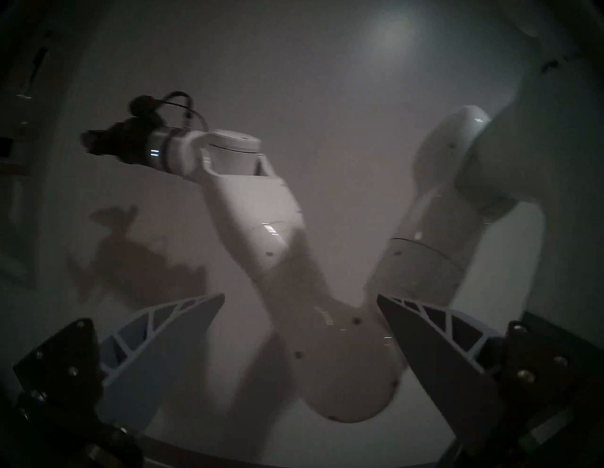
**How far is point <307, 12> from me, looking through this camera, in inches? Answer in JSON.**
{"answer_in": 20.8}

**How far is point <251, 84> from me, looking through this camera, in inches? Answer in JSON.**
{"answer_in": 21.2}

**How far is point <387, 166> from me, looking through this camera, in inches? Answer in JSON.**
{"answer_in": 22.2}

**How far is point <119, 166> from me, looking through this camera, in inches? Answer in JSON.**
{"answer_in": 21.4}

**How far is point <441, 27> from me, looking through this camera, in inches? Answer in JSON.**
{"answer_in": 20.7}

**How far is point <79, 286> from me, looking through this camera, in inches? Answer in JSON.**
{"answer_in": 22.2}

